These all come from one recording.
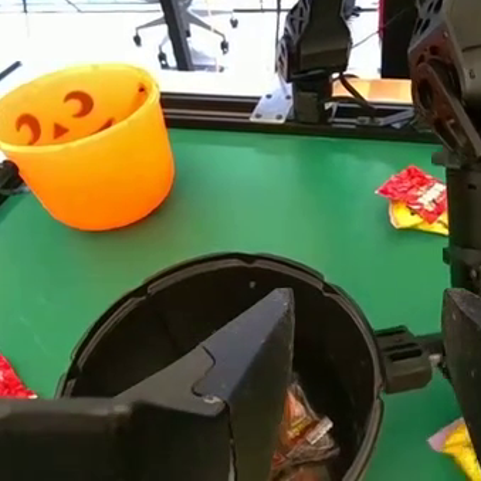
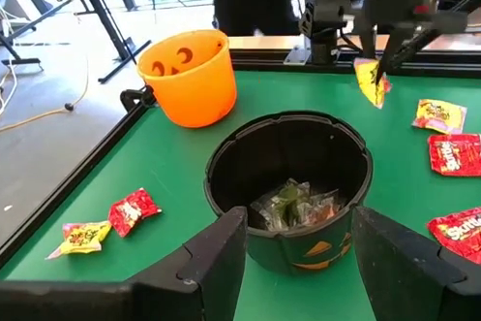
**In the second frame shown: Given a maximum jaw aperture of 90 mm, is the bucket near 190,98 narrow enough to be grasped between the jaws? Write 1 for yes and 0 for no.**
0

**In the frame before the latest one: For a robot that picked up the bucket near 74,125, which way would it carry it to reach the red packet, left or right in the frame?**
right

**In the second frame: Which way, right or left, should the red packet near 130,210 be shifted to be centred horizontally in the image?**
right

